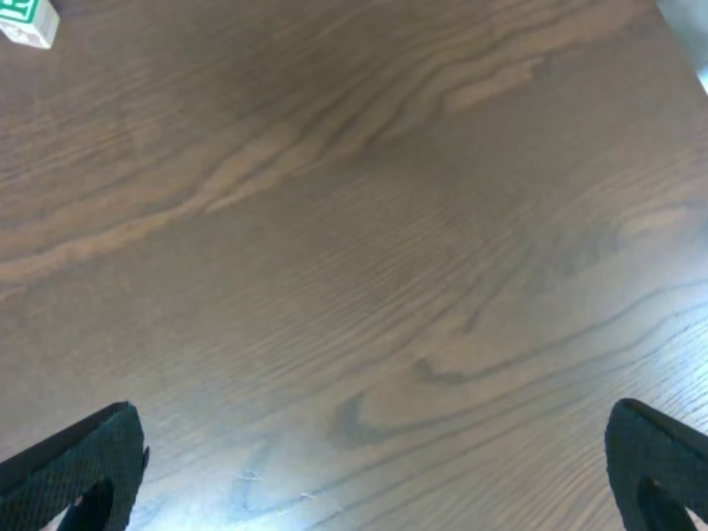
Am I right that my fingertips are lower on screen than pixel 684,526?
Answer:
no
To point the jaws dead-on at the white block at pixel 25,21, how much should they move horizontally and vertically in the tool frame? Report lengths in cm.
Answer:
25.2 to the left; 8.8 up
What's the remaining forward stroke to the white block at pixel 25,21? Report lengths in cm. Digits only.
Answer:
31.4
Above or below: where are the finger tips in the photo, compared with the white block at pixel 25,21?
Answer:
below
